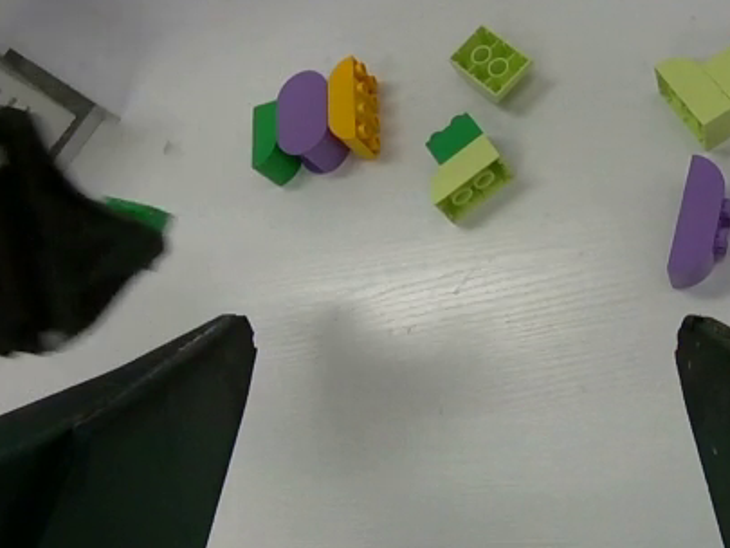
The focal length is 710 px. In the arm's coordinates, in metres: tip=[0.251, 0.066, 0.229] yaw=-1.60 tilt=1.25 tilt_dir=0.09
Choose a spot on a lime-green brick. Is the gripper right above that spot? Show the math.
Lime-green brick: pixel (729, 67)
Spot straight below the gripper: (626, 433)
Offset right in the image ≈ 0.073 m
Offset up in the image ≈ 0.177 m
Image right, in the arm's axes = (cos(yaw), sin(yaw)) = (cos(-1.60), sin(-1.60)) = (-0.029, -1.000)
Image up, in the arm's axes = (-sin(yaw), cos(yaw)) = (1.000, -0.029)
Move = offset right × image right + offset up × image up = 0.073 × (-0.029, -1.000) + 0.177 × (1.000, -0.029) = (0.175, -0.078) m
New position = tip + move = (0.251, 0.066) + (0.175, -0.078) = (0.426, -0.012) m
Distance to move = √(0.175² + (-0.078)²) = 0.192 m
Lined up (within 0.02 m)? 0.192 ≥ 0.02, so no
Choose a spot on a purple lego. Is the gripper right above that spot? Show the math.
Purple lego: pixel (705, 211)
Spot straight below the gripper: (626, 433)
Offset right in the image ≈ 0.051 m
Offset up in the image ≈ 0.100 m
Image right, in the arm's axes = (cos(yaw), sin(yaw)) = (cos(-1.60), sin(-1.60)) = (-0.029, -1.000)
Image up, in the arm's axes = (-sin(yaw), cos(yaw)) = (1.000, -0.029)
Move = offset right × image right + offset up × image up = 0.051 × (-0.029, -1.000) + 0.100 × (1.000, -0.029) = (0.099, -0.054) m
New position = tip + move = (0.251, 0.066) + (0.099, -0.054) = (0.350, 0.012) m
Distance to move = √(0.099² + (-0.054)²) = 0.113 m
Lined up (within 0.02 m)? 0.113 ≥ 0.02, so no
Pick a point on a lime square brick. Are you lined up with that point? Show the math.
Lime square brick: pixel (489, 62)
Spot straight below the gripper: (626, 433)
Offset right in the image ≈ -0.061 m
Offset up in the image ≈ 0.221 m
Image right, in the arm's axes = (cos(yaw), sin(yaw)) = (cos(-1.60), sin(-1.60)) = (-0.029, -1.000)
Image up, in the arm's axes = (-sin(yaw), cos(yaw)) = (1.000, -0.029)
Move = offset right × image right + offset up × image up = -0.061 × (-0.029, -1.000) + 0.221 × (1.000, -0.029) = (0.223, 0.055) m
New position = tip + move = (0.251, 0.066) + (0.223, 0.055) = (0.474, 0.121) m
Distance to move = √(0.223² + 0.055²) = 0.230 m
Lined up (within 0.02 m)? 0.230 ≥ 0.02, so no
